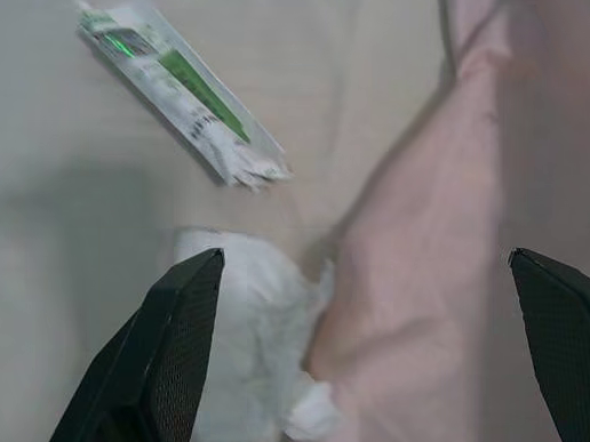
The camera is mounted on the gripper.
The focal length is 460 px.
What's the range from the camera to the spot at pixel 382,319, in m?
0.186 m.
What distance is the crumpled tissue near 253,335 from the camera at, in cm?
18.1 cm.
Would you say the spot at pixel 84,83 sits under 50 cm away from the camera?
Yep.
